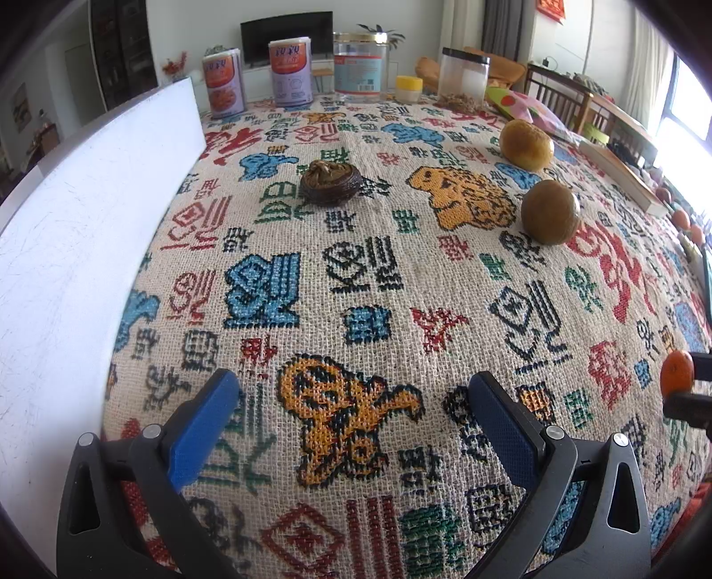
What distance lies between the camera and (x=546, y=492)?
4.0 cm

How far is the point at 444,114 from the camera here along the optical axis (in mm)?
347

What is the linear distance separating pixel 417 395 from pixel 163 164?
256 mm

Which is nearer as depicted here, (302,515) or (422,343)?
(302,515)

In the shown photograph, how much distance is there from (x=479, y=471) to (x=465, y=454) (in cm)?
1.1

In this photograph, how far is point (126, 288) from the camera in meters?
0.134

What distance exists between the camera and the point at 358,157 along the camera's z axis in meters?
0.230

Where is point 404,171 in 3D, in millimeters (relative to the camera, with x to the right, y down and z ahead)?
(45, -107, 219)

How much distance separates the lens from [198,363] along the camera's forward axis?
11.6cm

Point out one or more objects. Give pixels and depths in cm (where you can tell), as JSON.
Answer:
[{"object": "yellow-lidded jar", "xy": [409, 88], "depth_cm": 35.5}, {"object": "pink bag", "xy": [529, 109], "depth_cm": 32.5}, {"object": "brown-green fruit", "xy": [551, 217], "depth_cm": 14.8}, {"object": "white box", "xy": [80, 249]}, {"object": "yellow fruit", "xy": [527, 144], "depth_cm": 21.5}, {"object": "dark brown wrinkled fruit", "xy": [330, 181], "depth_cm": 16.9}]

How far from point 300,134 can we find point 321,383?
0.277 meters

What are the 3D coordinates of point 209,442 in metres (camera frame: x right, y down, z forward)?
(-0.050, 0.051, 0.076)

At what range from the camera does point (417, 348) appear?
0.120 metres

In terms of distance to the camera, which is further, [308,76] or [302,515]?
[308,76]

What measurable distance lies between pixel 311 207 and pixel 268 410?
0.447 ft

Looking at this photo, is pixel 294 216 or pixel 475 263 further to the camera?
pixel 294 216

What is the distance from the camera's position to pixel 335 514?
0.079 m

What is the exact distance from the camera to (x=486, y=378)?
0.097 metres
